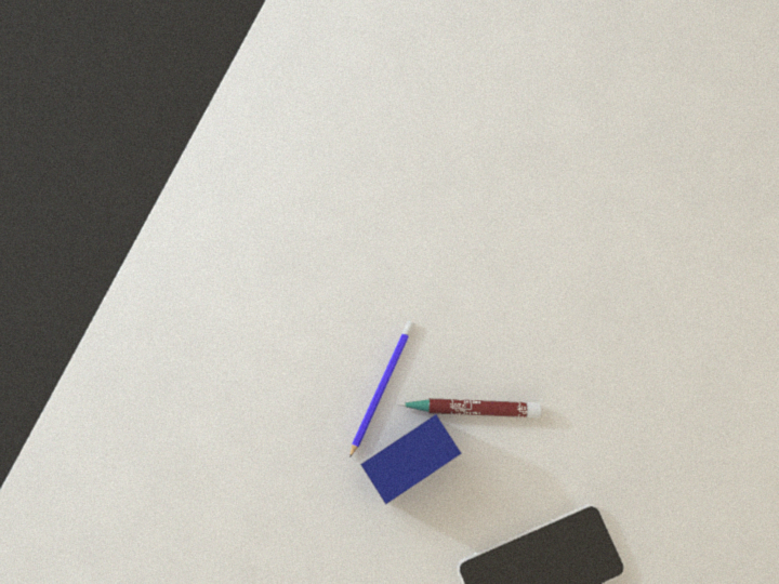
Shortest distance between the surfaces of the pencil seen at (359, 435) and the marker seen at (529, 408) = 1.7 centimeters
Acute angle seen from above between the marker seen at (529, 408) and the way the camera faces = 89°
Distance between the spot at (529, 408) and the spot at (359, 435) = 16.8 centimeters
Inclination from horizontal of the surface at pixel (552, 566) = 0°
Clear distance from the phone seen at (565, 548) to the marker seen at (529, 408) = 9.3 centimeters
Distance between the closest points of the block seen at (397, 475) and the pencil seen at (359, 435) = 1.2 centimeters
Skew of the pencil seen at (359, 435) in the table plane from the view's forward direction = 23°
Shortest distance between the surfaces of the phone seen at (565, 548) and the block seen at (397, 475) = 8.4 centimeters
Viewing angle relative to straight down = 11°
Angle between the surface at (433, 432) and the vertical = 90°
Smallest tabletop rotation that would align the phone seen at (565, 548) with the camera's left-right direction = 23°
